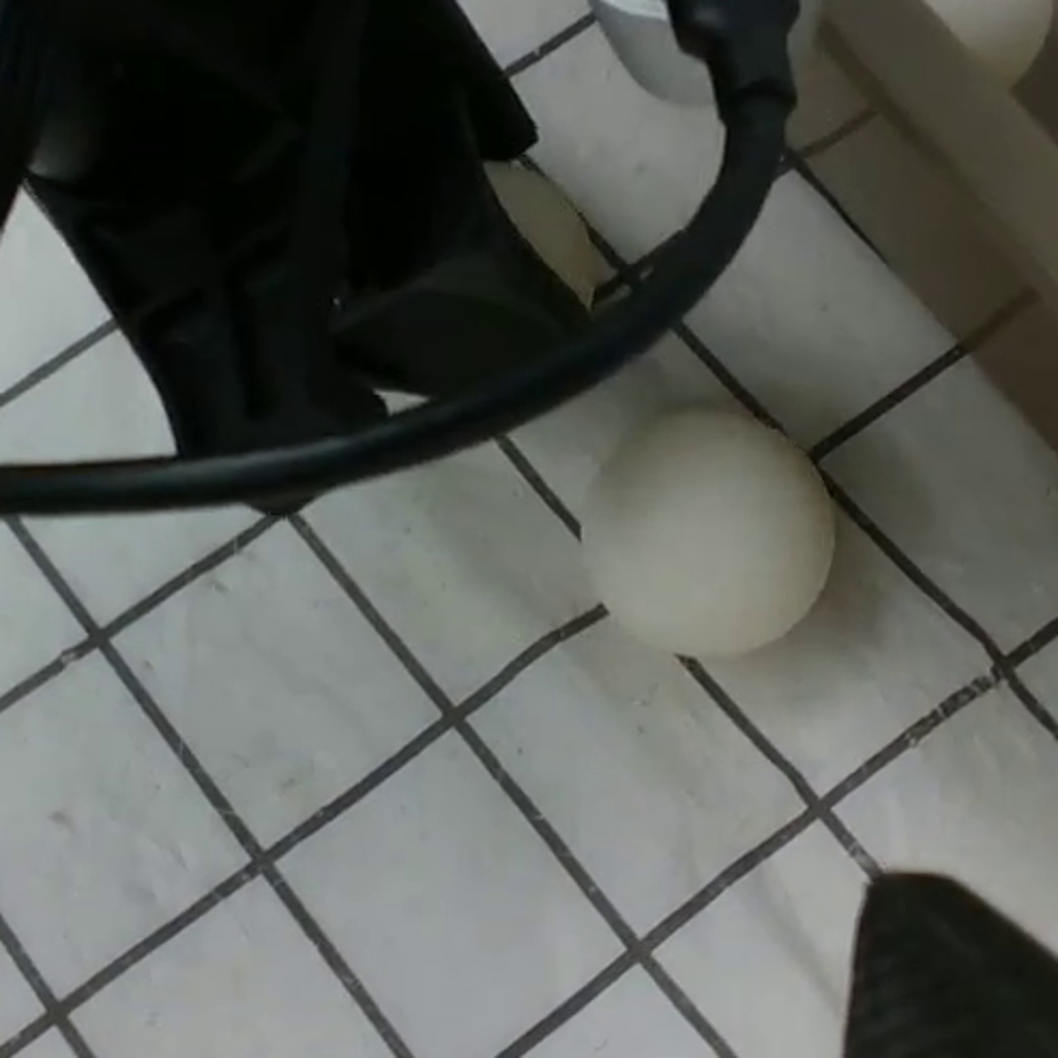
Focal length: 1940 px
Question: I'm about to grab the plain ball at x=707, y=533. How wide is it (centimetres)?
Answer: Approximately 4.0cm.

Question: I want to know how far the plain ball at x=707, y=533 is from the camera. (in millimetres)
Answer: Depth: 303mm.

